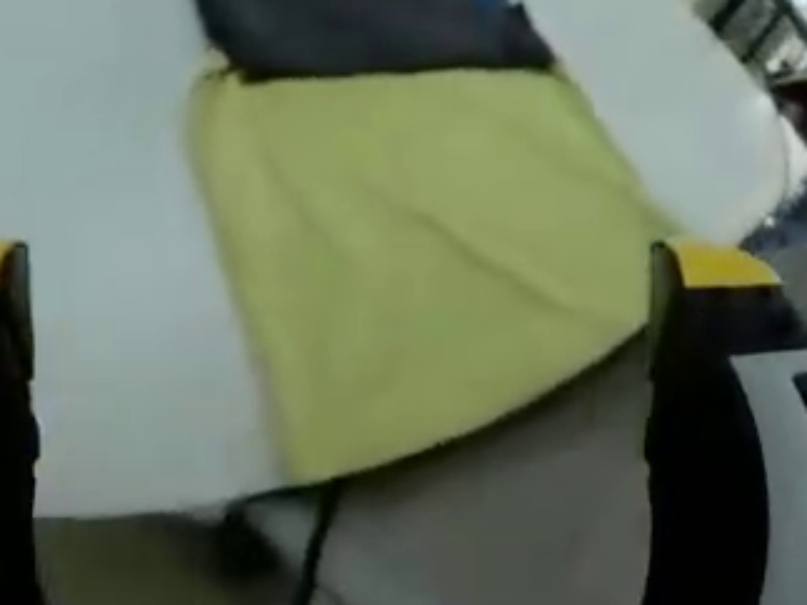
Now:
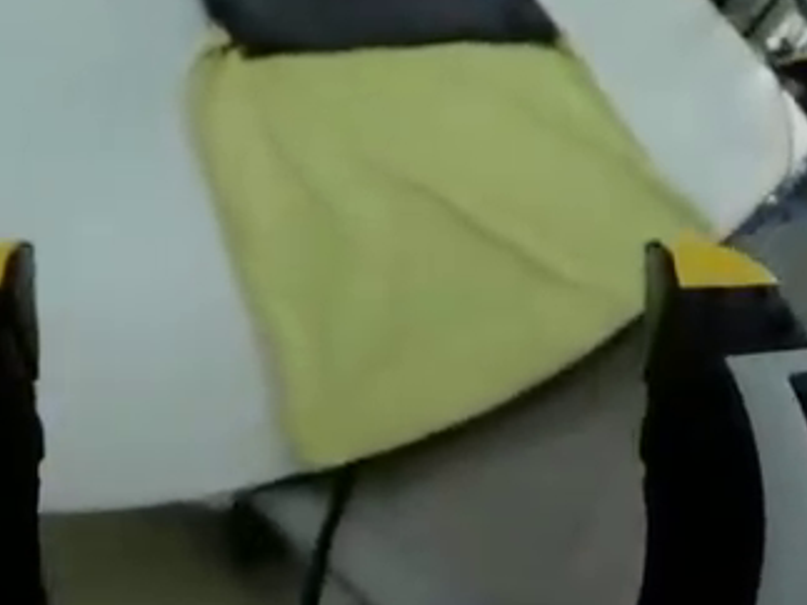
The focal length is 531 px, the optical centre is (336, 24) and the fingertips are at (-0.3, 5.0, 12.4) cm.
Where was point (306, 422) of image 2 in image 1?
[299, 436]
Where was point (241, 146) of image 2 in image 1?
[238, 168]
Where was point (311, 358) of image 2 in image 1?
[305, 376]
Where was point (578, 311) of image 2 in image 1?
[573, 334]
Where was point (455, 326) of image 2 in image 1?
[451, 346]
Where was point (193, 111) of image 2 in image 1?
[191, 133]
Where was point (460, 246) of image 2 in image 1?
[456, 269]
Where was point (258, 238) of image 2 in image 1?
[255, 260]
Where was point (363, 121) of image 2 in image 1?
[360, 146]
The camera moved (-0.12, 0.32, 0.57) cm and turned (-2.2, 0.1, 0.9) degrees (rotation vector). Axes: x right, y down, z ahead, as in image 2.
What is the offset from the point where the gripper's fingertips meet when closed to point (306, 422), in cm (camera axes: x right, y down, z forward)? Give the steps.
Match in image 1: (299, 436)
Lens distortion: too large to triangulate
Depth ≈ 17.6 cm
Right of the camera ≈ -1.2 cm
Down from the camera ≈ 16.7 cm
Offset = (right, down, depth) - fingertips = (-1.2, 16.7, 17.6) - (-0.3, 5.0, 12.4) = (-0.9, 11.7, 5.2) cm
Between the fingers? no
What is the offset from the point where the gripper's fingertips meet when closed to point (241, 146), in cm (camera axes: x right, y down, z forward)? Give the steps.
Match in image 1: (238, 168)
Lens distortion: small
Corrected for the turn = (238, 168) rotated by (2.2, -0.1, -0.9) degrees = (240, 148)
Disparity in y = 148 - 146 = 2 px, too small to triangulate
Depth ≈ 27.6 cm
Right of the camera ≈ -5.1 cm
Down from the camera ≈ 6.5 cm
Offset = (right, down, depth) - fingertips = (-5.1, 6.5, 27.6) - (-0.3, 5.0, 12.4) = (-4.8, 1.5, 15.2) cm
Between the fingers? no
